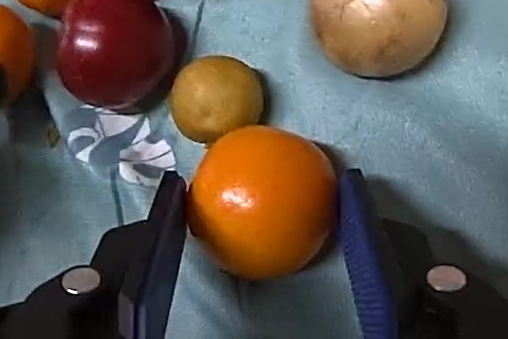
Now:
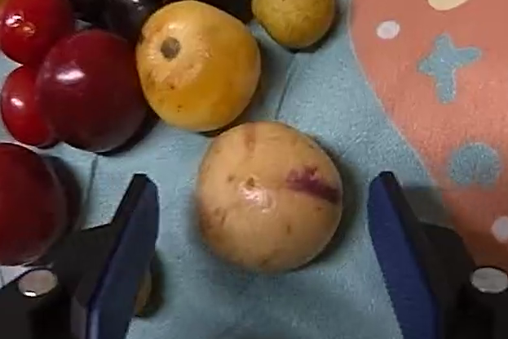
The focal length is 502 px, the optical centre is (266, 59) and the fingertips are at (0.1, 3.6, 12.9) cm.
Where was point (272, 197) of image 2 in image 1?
out of view
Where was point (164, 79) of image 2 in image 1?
out of view
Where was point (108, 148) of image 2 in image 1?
out of view
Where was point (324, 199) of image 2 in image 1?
out of view
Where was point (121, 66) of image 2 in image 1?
out of view
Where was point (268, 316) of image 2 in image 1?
[381, 120]
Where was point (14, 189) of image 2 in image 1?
[122, 27]
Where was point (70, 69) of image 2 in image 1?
out of view
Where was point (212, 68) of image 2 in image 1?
out of view
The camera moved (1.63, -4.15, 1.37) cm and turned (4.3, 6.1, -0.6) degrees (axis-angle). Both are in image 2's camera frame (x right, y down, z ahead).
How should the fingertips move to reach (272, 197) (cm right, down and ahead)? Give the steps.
Match in image 1: out of view, so can't triangulate
Depth by eye ~ 11.6 cm
Right of the camera = (x - centre x) * depth / focal length = (272 - 266) * 11.6 / 502 = 0.1 cm
Down from the camera = (y - centre y) * depth / focal length = (197 - 59) * 11.6 / 502 = 3.2 cm
From the fingertips = (right, down, depth) - fingertips = (0.1, 3.2, 11.6) - (0.1, 3.6, 12.9) = (0.0, -0.4, -1.3) cm
If I closed now, would that point be between the fingertips? yes
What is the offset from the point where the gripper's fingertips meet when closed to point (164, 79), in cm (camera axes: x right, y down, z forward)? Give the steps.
Match in image 1: out of view, so can't triangulate
Depth by eye ~ 13.7 cm
Right of the camera = (x - centre x) * depth / focal length = (164 - 266) * 13.7 / 502 = -2.8 cm
Down from the camera = (y - centre y) * depth / focal length = (79 - 59) * 13.7 / 502 = 0.5 cm
From the fingertips = (right, down, depth) - fingertips = (-2.8, 0.5, 13.7) - (0.1, 3.6, 12.9) = (-2.9, -3.1, 0.8) cm
If I closed now, would that point be between the fingertips? no
